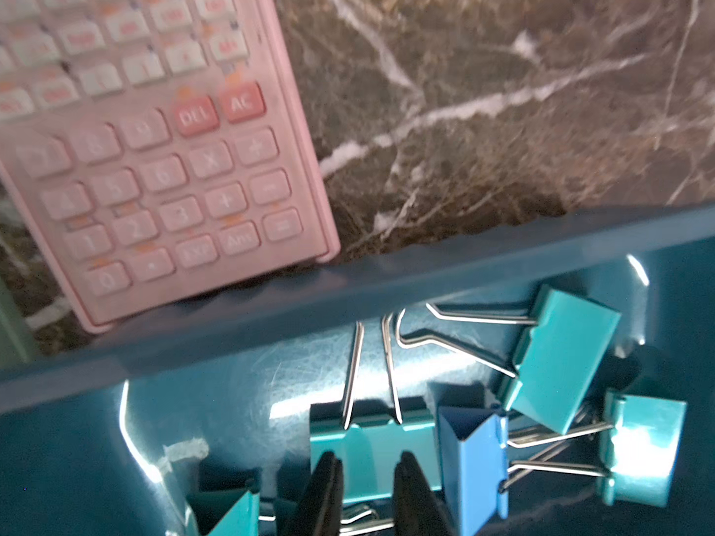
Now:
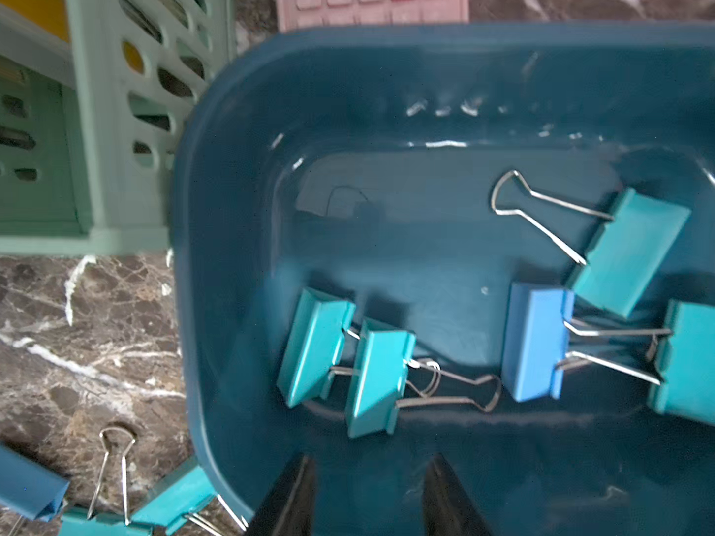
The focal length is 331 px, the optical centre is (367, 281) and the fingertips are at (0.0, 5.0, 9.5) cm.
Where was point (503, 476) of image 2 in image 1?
out of view
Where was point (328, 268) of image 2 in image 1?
[218, 453]
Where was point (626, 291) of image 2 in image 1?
[566, 405]
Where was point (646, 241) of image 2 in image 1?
[580, 351]
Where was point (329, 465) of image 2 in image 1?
out of view
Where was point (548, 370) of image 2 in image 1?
[493, 493]
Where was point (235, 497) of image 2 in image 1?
out of view
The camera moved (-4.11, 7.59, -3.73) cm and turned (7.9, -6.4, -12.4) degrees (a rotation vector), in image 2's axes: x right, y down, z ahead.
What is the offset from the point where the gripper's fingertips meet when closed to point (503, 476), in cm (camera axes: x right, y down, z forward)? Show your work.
In image 1: out of view, so can't triangulate
Estimated depth ≈ 15.3 cm
Right of the camera ≈ 6.3 cm
Down from the camera ≈ 8.5 cm
From the fingertips = (right, down, depth) − fingertips = (6.3, 8.5, 15.3) − (0.0, 5.0, 9.5) = (6.3, 3.5, 5.8) cm
Between the fingers? no
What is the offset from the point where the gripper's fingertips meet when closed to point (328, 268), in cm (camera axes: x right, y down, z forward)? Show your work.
In image 1: (218, 453)
Lens distortion: small
Without the rotation = (218, 453) rotated by (-7.9, 6.4, 12.4) degrees = (212, 470)
Parallax in y = 470 − 268 = 202 px
Pixels from centre = 470 − 281 = 189 px
Depth = (focal length × move down − pixels from centre × move ahead) ÷ parallax = (331 × 7.59 − 189 × (-3.73)) ÷ 202 = (2512.29 − (-704.97)) ÷ 202 = 3217.26 ÷ 202 = 15.9 cm
Right of the camera = (x − centre x) × depth ÷ focal length = (328 − 367) × 15.9 ÷ 331 = -1.9 cm
Down from the camera = (y − centre y) × depth ÷ focal length = (268 − 281) × 15.9 ÷ 331 = -0.6 cm
From the fingertips = (right, down, depth) − fingertips = (-1.9, -0.6, 15.9) − (0.0, 5.0, 9.5) = (-1.9, -5.6, 6.4) cm
Between the fingers? no
